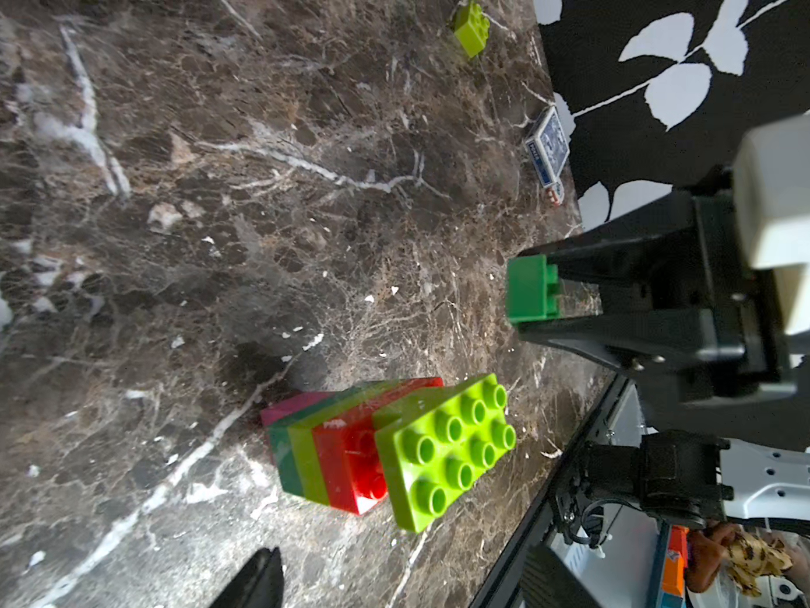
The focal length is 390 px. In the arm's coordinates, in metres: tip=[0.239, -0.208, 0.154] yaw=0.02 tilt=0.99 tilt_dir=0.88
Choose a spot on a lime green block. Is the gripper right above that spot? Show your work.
Lime green block: pixel (303, 448)
Where the gripper would land: (195, 495)
Error right in the picture ≈ 0.017 m
Error up in the picture ≈ 0.023 m
Picture right, in the arm's axes = (cos(yaw), sin(yaw)) = (cos(0.02), sin(0.02)) = (1.000, 0.020)
Picture up, in the arm's axes = (-sin(yaw), cos(yaw)) = (-0.020, 1.000)
Move = error right × picture right + error up × picture up = 0.017 × (1.000, 0.020) + 0.023 × (-0.020, 1.000) = (0.017, 0.023) m
Goal = tip + move = (0.239, -0.208) + (0.017, 0.023) = (0.256, -0.185) m
Length of the move = √(0.017² + 0.023²) = 0.029 m
Lined up (within 0.02 m)? 0.029 ≥ 0.02, so no
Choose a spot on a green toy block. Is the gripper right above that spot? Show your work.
Green toy block: pixel (532, 278)
Where the gripper would land: (195, 495)
Error right in the picture ≈ 0.108 m
Error up in the picture ≈ 0.099 m
Picture right, in the arm's axes = (cos(yaw), sin(yaw)) = (cos(0.02), sin(0.02)) = (1.000, 0.020)
Picture up, in the arm's axes = (-sin(yaw), cos(yaw)) = (-0.020, 1.000)
Move = error right × picture right + error up × picture up = 0.108 × (1.000, 0.020) + 0.099 × (-0.020, 1.000) = (0.106, 0.101) m
Goal = tip + move = (0.239, -0.208) + (0.106, 0.101) = (0.345, -0.107) m
Length of the move = √(0.106² + 0.101²) = 0.146 m
Lined up (within 0.02 m)? 0.146 ≥ 0.02, so no
